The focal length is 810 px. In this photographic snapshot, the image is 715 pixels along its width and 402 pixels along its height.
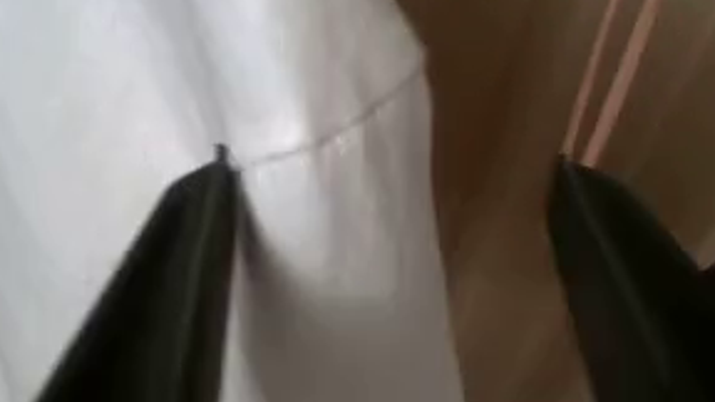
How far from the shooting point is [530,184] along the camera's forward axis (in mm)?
929

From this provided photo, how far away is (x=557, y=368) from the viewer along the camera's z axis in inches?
42.20

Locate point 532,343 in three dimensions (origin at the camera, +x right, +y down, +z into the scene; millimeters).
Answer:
(232, 192, 1081)

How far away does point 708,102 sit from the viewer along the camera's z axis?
2.390 ft

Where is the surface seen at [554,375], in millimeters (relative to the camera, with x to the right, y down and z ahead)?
(264, 236, 1086)

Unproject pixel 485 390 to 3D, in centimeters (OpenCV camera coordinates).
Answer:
(19.3, 29.1, 122.8)

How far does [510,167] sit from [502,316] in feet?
0.84

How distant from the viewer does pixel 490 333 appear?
3.734ft

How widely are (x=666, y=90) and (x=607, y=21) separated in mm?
85

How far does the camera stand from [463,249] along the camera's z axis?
108.1cm

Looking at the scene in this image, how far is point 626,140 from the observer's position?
81.0 cm

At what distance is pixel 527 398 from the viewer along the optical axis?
1.16 m

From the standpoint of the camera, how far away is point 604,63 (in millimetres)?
781

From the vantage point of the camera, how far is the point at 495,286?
42.34 inches
